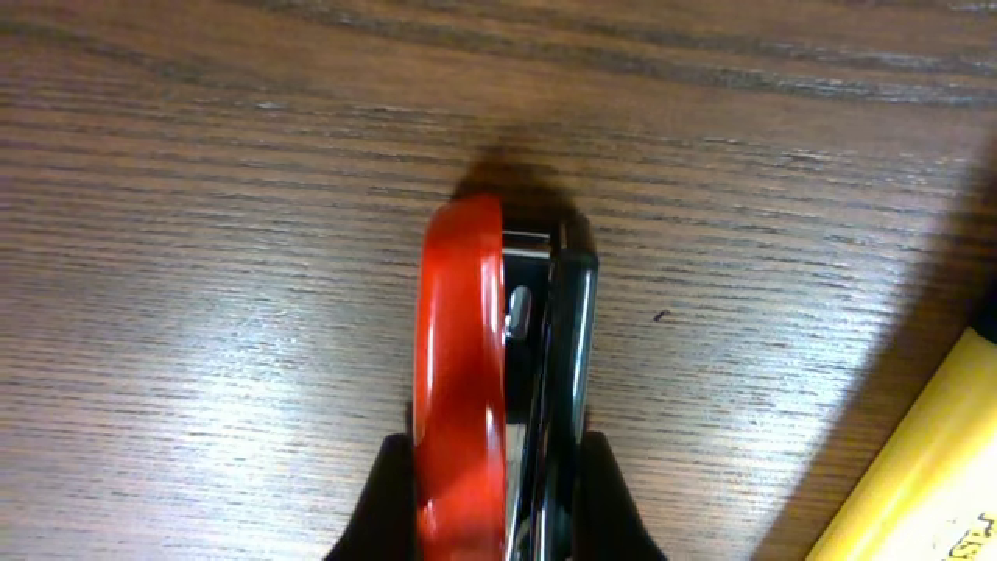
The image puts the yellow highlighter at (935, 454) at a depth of 8.3 cm.
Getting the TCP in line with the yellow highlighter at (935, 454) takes 7.4 cm right and 1.0 cm up.
